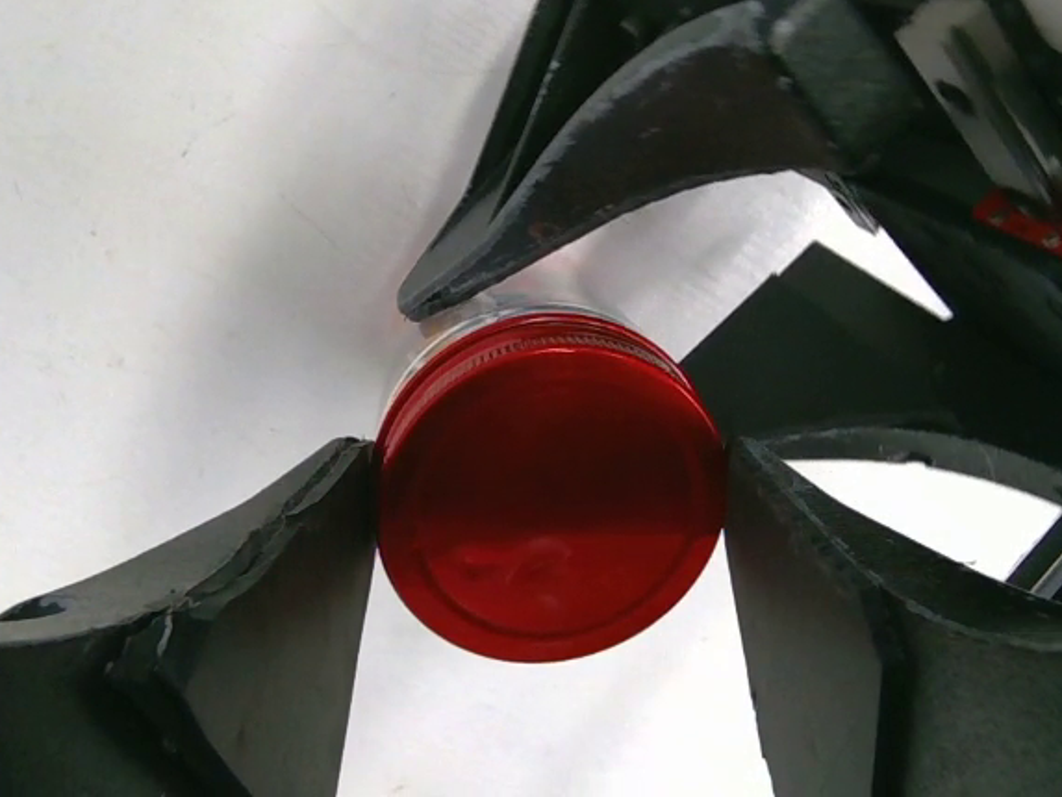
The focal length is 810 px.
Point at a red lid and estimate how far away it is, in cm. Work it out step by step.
Location: (547, 445)
Opposite edges: (551, 314), (551, 660)
Apparent size = 660 - 314 = 346 px
Real size ≈ 6.1 cm
Depth = focal length × real size / apparent size = 810 × 6.1 / 346 = 14.3 cm
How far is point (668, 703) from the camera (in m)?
0.300
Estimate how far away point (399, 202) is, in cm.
24.7
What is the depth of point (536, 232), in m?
0.144
